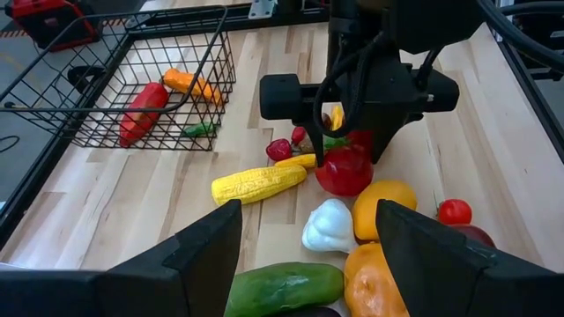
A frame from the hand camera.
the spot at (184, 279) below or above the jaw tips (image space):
below
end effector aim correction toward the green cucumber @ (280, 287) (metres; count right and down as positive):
(-0.014, +0.153)
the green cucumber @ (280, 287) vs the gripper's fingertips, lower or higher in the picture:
lower
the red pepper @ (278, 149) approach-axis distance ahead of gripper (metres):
0.273
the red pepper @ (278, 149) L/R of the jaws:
left
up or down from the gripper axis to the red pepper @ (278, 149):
down
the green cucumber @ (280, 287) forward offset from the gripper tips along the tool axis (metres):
0.120
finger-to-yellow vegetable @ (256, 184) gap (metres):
0.245
